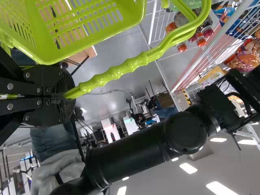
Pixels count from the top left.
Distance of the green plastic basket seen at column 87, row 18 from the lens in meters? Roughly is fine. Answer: 0.32
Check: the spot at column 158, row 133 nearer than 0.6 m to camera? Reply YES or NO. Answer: YES.
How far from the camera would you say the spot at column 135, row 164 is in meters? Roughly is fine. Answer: 0.28
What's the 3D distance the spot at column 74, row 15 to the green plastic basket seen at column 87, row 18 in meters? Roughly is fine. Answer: 0.03
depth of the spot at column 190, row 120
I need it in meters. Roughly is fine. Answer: 0.28
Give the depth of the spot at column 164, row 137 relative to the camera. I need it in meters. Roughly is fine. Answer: 0.28
